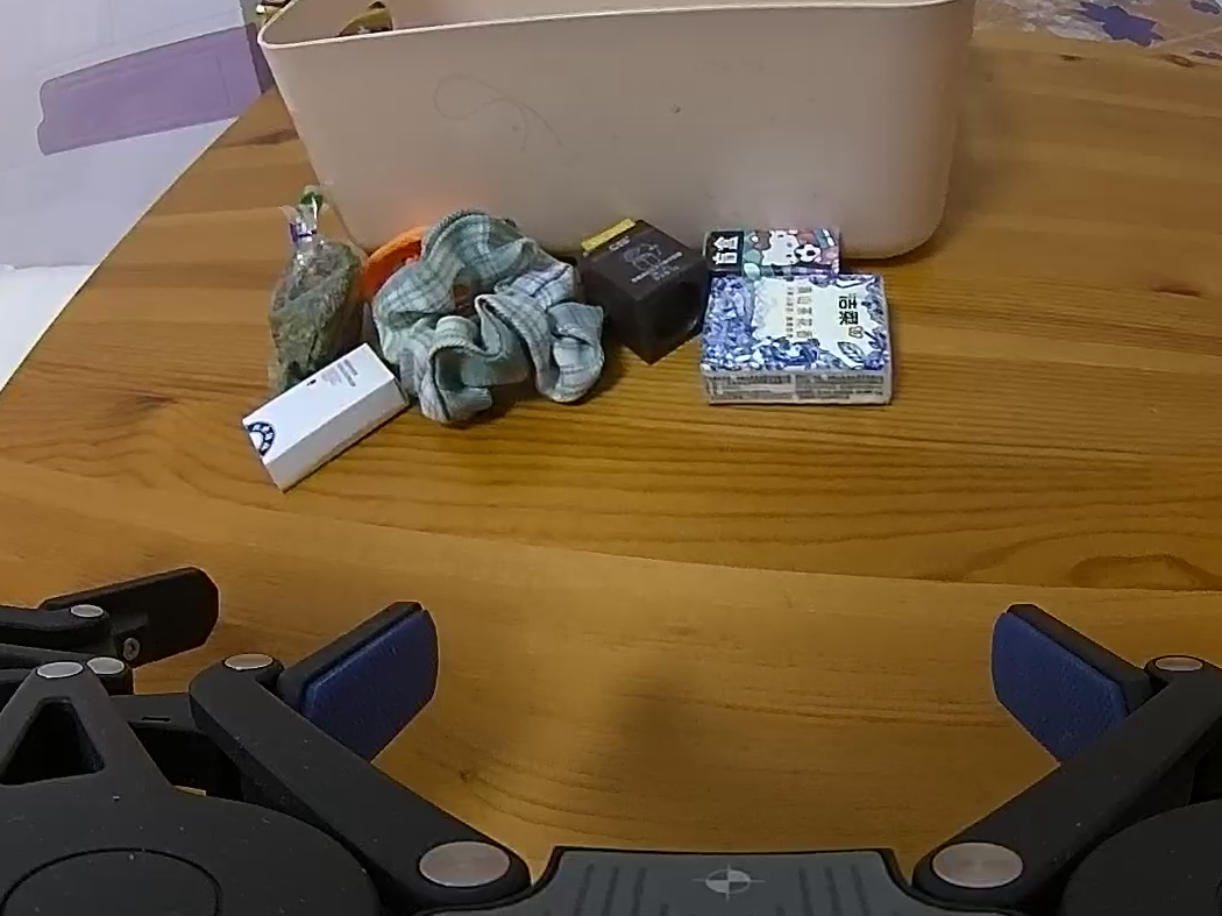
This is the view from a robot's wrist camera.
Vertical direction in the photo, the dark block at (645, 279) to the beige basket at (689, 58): up.
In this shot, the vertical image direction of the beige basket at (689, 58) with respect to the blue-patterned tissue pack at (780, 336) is up.
